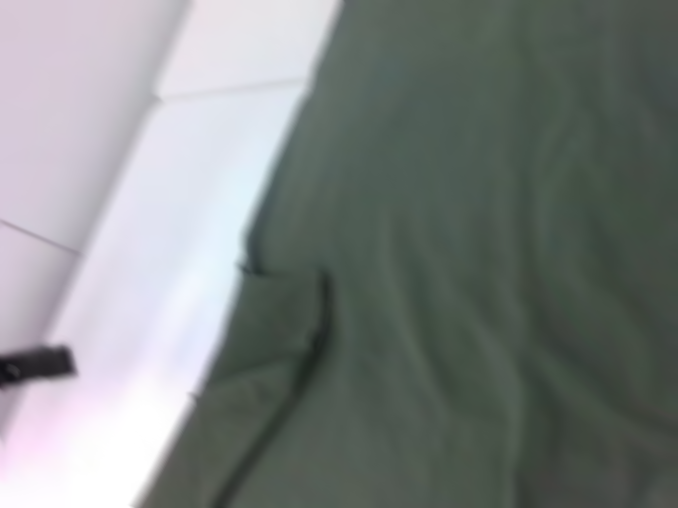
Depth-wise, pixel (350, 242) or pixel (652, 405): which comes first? pixel (652, 405)
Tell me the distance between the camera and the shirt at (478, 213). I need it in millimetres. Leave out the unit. 396
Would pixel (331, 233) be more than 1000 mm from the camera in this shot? no
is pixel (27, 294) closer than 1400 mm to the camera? yes
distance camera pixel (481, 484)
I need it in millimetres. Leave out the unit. 330
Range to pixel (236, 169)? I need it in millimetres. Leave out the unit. 609
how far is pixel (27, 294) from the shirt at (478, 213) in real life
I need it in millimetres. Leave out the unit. 599
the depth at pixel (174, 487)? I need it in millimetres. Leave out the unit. 485
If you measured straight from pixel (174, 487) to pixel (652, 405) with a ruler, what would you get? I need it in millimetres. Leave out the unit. 346
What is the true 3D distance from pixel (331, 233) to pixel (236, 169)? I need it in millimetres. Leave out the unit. 172
